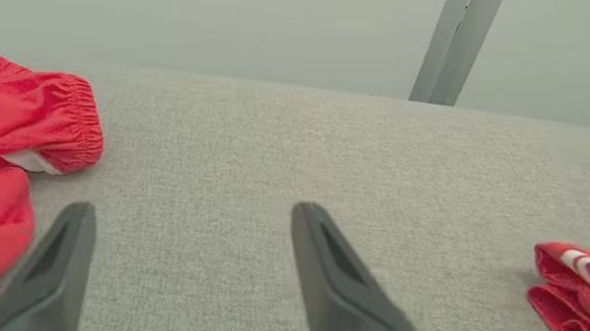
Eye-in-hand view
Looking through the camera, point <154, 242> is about 24.5cm away.
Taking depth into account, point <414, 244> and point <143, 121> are 19.4cm apart.
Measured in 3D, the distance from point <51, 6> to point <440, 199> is 61.7cm.
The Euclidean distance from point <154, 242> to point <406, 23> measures 60.9cm.
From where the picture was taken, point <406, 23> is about 76.0cm away.
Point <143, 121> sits 34.4cm from the camera.
